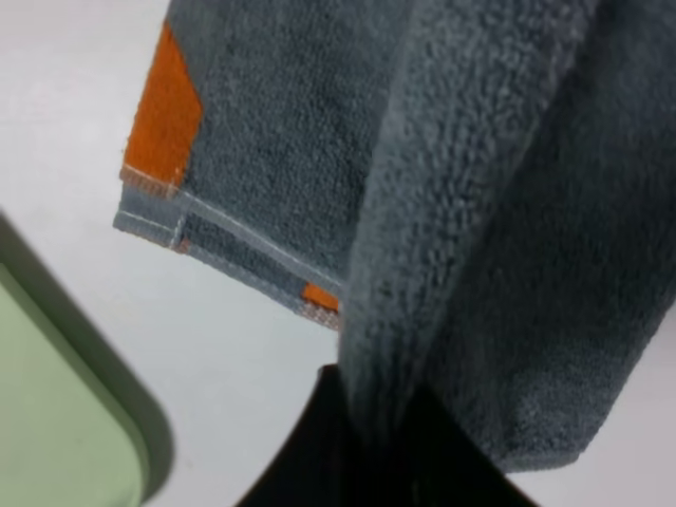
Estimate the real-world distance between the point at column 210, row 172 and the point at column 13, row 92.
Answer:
3.0 inches
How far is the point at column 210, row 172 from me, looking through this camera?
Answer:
7.6 inches
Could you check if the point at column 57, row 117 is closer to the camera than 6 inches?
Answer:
No
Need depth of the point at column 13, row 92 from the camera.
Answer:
8.3 inches
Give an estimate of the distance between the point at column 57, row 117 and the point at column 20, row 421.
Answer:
4.6 inches
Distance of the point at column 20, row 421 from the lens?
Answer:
9.7 inches
